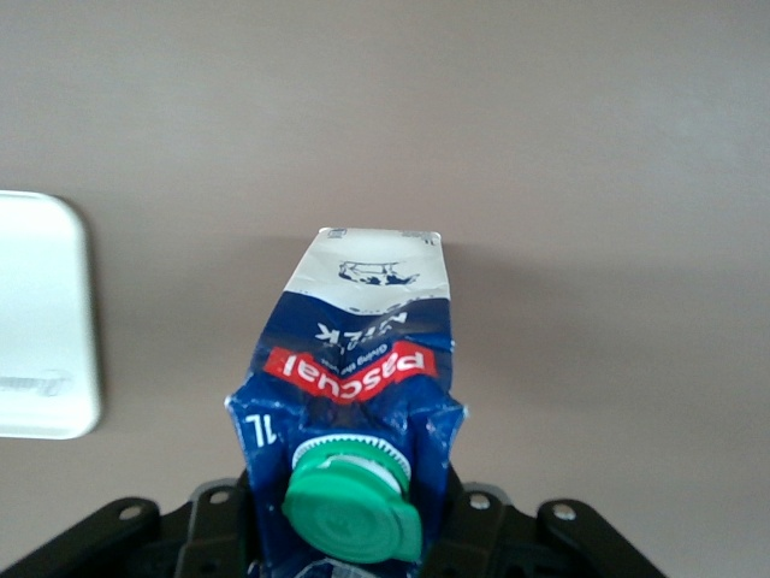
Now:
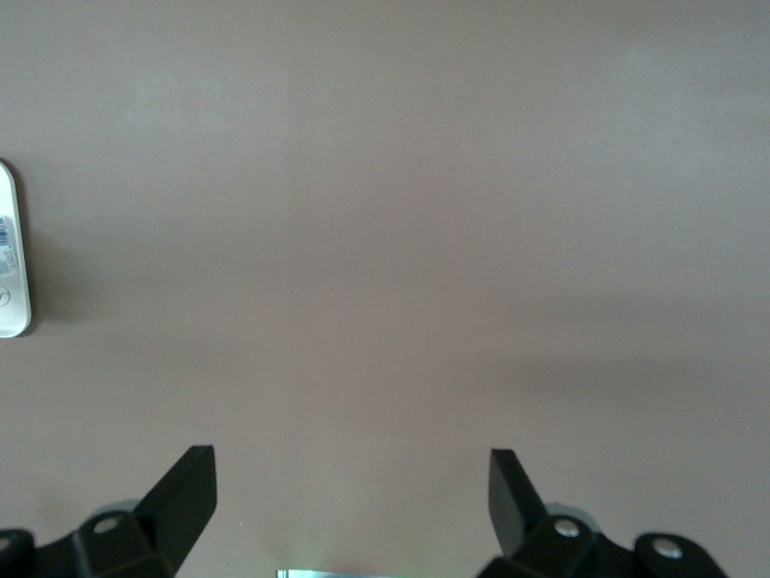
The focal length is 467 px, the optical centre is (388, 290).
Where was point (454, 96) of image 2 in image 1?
[700, 119]
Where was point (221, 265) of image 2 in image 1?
hidden
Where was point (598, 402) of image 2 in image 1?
out of view
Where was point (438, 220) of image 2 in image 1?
[658, 282]
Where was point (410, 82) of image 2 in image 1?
[644, 99]
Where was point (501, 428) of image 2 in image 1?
[705, 535]
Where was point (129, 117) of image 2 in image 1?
[243, 137]
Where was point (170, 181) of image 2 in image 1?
[297, 226]
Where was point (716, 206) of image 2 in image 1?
out of view
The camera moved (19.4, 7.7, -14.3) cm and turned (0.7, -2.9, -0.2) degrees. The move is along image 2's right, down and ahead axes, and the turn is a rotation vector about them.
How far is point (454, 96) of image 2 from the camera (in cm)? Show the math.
Match in image 1: (700, 119)
Lens distortion: small
With the camera's turn undone = (700, 119) rotated by (-0.7, 2.9, 0.2) degrees = (735, 121)
Disparity in x = 735 − 454 = 281 px
Pixels from centre = 735 − 388 = 347 px
Depth = (focal length × move right − pixels from centre × move ahead) ÷ disparity = (467 × 19.4 − 347 × (-14.3)) ÷ 281 = (9059.8 − (-4962.1)) ÷ 281 = 14021.9 ÷ 281 = 49.9 cm
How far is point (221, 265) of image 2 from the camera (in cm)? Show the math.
Match in image 1: hidden, so can't triangulate
Estimated depth ≈ 54.9 cm
